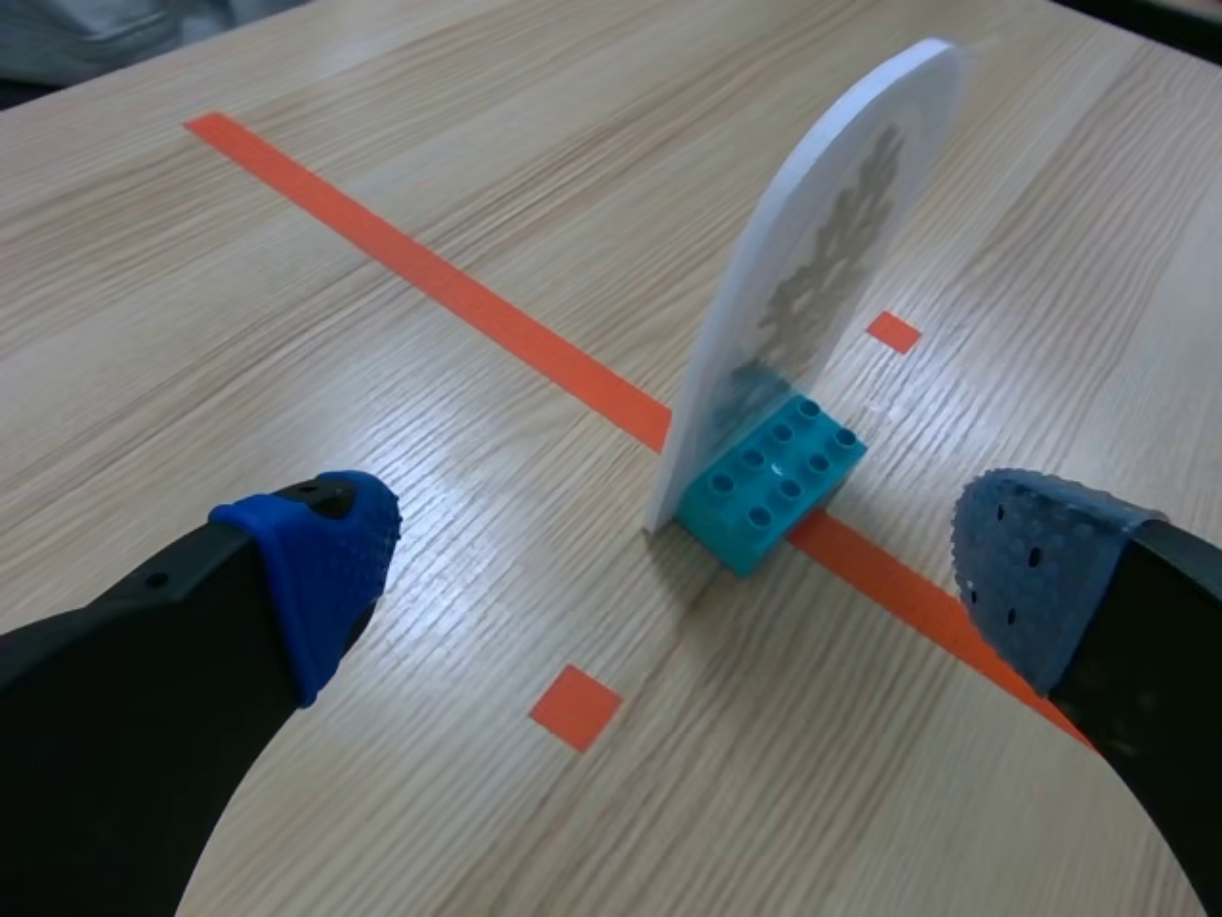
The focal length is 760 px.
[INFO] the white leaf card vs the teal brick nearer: white leaf card
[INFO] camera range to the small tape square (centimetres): 22
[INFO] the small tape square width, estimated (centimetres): 2
